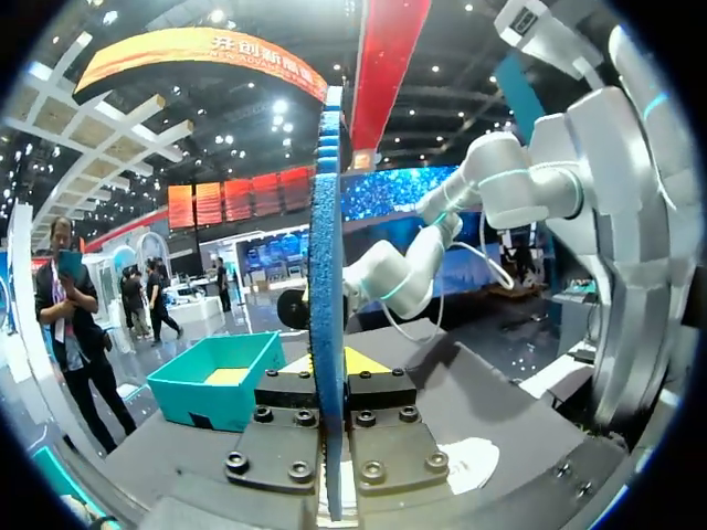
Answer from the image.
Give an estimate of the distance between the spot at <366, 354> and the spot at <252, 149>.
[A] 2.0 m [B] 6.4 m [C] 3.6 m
[B]
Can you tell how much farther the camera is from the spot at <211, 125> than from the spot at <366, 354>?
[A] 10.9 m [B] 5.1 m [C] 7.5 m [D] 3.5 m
[D]
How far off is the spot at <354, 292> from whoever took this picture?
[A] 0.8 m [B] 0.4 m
[B]
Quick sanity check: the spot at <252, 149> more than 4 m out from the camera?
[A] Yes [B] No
[A]
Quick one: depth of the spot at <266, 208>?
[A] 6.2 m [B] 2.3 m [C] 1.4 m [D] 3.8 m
[A]
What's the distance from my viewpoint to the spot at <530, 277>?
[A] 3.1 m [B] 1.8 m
[A]
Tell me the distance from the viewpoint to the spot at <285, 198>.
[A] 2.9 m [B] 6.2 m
[B]
